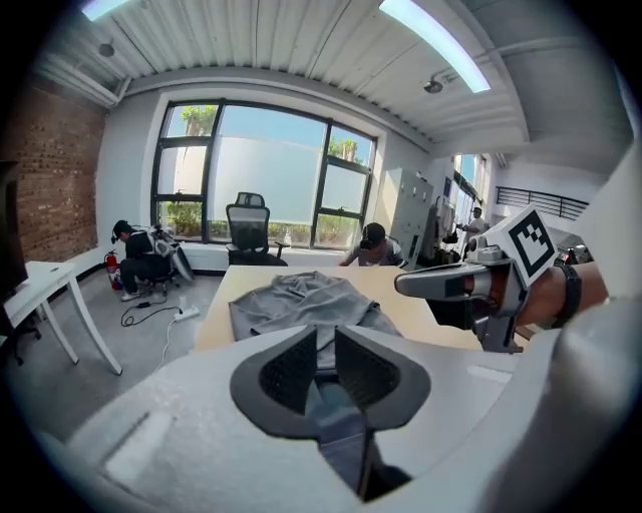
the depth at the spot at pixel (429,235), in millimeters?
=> Approx. 2669 mm
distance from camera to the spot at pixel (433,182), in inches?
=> Approx. 104.6 in
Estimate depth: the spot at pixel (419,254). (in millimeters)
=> Approx. 2863 mm
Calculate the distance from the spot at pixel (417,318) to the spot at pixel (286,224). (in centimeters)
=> Approx. 218.5 cm
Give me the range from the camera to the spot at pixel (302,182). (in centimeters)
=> Approx. 219.5 cm
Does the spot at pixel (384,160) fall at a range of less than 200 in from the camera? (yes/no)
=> Yes
